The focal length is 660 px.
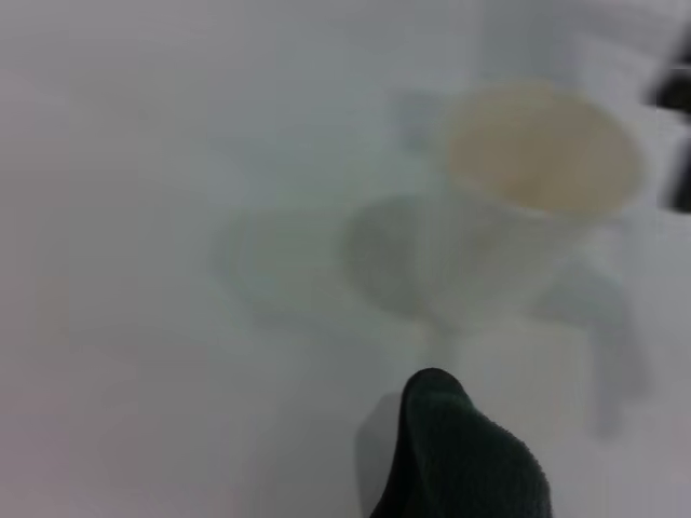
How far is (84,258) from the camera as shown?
0.27 metres

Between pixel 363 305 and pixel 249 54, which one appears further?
pixel 249 54

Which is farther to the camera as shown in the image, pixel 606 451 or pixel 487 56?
pixel 487 56

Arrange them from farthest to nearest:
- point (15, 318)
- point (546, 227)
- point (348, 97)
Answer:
point (348, 97), point (15, 318), point (546, 227)

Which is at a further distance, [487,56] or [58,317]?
[487,56]

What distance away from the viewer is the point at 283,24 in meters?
0.39

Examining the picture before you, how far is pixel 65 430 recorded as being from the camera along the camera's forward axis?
223 millimetres

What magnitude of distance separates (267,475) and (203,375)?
44mm

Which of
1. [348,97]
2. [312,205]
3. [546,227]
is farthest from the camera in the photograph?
[348,97]

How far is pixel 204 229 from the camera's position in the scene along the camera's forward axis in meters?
0.28

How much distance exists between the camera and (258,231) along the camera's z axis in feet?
0.95

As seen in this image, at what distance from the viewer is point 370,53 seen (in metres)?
0.38

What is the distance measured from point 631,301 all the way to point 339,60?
201 millimetres

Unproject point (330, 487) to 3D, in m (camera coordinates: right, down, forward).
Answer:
(-0.002, 0.077, 0.224)

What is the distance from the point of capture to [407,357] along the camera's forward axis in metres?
0.26

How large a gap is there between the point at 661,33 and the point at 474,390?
0.32m

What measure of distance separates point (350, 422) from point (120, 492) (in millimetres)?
80

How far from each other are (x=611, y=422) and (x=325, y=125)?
7.55 inches

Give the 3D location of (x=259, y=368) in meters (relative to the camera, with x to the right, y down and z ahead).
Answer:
(-0.030, 0.040, 0.248)

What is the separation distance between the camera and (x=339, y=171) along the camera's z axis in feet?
1.05

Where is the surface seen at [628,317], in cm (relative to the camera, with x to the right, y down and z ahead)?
(12.7, 2.4, 28.9)

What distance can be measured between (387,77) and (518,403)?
0.20 m

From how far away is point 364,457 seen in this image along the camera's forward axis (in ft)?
0.76
